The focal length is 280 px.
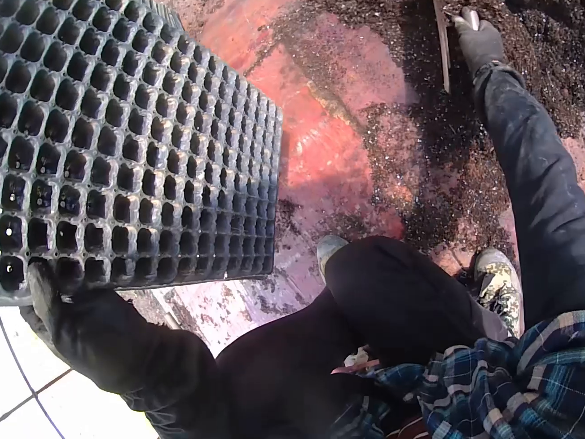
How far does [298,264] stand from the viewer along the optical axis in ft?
2.123

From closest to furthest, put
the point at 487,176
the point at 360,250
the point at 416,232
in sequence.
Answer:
the point at 360,250 → the point at 487,176 → the point at 416,232

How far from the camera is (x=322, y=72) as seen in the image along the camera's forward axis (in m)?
0.518

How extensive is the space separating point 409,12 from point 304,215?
0.485 metres

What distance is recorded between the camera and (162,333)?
0.652ft

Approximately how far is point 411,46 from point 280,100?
30.7 centimetres

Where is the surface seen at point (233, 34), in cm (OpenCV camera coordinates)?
(-17.3, -48.3, 60.1)

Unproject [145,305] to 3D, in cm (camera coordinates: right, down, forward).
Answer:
(-65.4, 35.8, 104.0)

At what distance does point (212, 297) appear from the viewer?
81.0 cm

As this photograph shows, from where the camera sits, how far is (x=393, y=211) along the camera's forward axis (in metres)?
0.524

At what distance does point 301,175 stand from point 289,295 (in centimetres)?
29.9

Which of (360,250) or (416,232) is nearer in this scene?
(360,250)

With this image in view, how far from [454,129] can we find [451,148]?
0.040 meters

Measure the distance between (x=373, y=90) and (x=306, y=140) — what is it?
174mm

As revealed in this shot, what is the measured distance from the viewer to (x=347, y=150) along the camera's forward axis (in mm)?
535

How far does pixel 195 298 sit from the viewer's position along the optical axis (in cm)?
85.3

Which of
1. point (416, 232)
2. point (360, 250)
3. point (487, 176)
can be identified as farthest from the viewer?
point (416, 232)

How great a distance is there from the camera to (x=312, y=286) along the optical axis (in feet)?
2.115

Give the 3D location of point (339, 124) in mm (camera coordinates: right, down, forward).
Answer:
(90, -194, 532)

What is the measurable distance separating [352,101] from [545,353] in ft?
1.700

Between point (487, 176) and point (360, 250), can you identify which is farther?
point (487, 176)

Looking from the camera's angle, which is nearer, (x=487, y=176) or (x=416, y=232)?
(x=487, y=176)

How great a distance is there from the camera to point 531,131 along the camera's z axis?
185 mm
